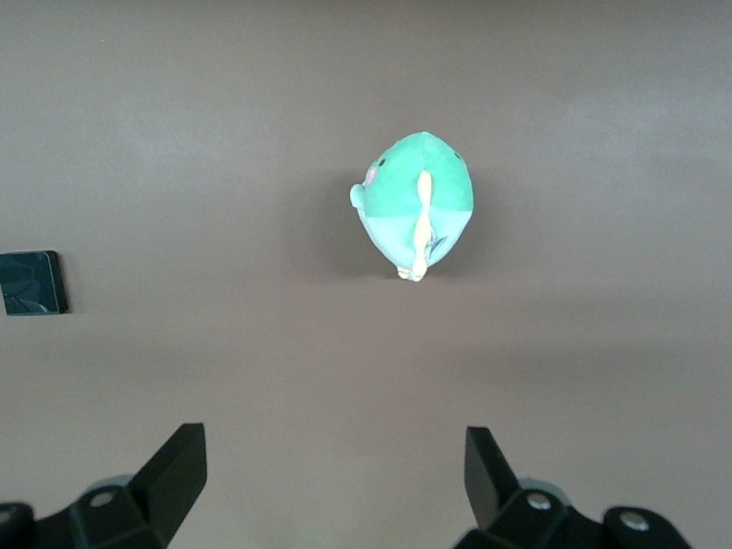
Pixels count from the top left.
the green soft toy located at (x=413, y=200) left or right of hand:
right
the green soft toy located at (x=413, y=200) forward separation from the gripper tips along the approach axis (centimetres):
23.3
